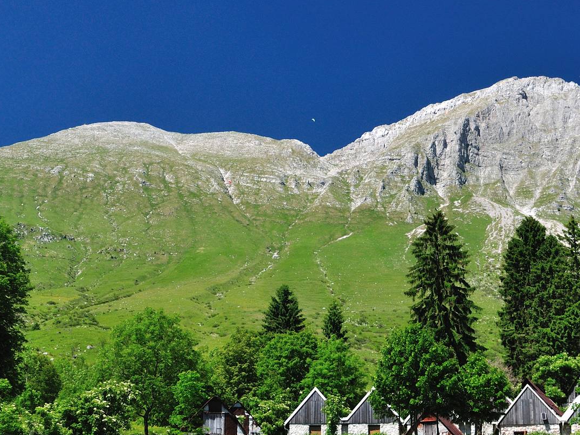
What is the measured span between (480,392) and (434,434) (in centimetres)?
1473

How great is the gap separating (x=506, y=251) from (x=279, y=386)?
1008 inches

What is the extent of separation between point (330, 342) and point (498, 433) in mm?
19208

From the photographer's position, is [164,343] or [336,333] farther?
[336,333]

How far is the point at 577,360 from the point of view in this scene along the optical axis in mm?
40892

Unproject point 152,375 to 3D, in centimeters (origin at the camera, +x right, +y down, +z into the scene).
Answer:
(-1107, 1305, 5156)

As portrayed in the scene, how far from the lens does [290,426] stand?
174ft

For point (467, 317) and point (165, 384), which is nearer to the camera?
point (467, 317)

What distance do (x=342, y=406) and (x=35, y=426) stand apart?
21644 mm

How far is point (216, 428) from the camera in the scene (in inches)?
2207

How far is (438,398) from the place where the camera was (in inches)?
1414

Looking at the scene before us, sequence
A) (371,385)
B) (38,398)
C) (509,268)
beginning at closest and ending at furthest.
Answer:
1. (38,398)
2. (509,268)
3. (371,385)

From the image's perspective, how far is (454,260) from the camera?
44.2 metres

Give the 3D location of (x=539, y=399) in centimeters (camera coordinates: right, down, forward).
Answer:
(1919, 1406, 4404)

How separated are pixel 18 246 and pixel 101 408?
12.2m

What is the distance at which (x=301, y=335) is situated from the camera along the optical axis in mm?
62298

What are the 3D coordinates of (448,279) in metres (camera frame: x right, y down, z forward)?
(11.75, 4.60, 43.25)

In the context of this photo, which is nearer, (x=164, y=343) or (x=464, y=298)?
(x=464, y=298)

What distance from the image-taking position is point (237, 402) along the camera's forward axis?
63.3 metres

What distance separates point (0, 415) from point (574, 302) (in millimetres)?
37279

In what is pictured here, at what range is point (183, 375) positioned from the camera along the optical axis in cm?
4334

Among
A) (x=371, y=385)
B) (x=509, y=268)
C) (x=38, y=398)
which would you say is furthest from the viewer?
(x=371, y=385)

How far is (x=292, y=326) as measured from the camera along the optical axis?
70.2m
